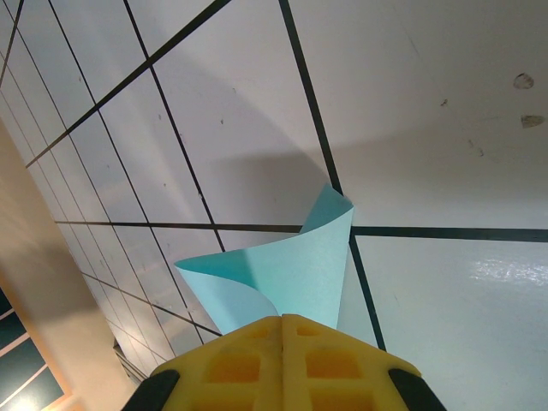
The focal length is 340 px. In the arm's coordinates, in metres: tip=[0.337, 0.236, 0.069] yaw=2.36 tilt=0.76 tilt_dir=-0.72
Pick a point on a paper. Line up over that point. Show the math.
Paper: pixel (292, 276)
Going straight down, the gripper lands at: (381, 245)
Error right in the image ≈ -0.018 m
Error up in the image ≈ -0.007 m
Image right, in the arm's axes = (cos(yaw), sin(yaw)) = (cos(2.36), sin(2.36)) = (-0.710, 0.704)
Image up, in the arm's axes = (-sin(yaw), cos(yaw)) = (-0.704, -0.710)
Move = error right × image right + error up × image up = -0.018 × (-0.710, 0.704) + (-0.007) × (-0.704, -0.710) = (0.018, -0.008) m
Goal = tip + move = (0.337, 0.236) + (0.018, -0.008) = (0.355, 0.228) m
Length of the move = √(0.018² + (-0.008)²) = 0.01970 m
Lined up before moving (within 0.02 m)? 0.01970 < 0.02, so yes
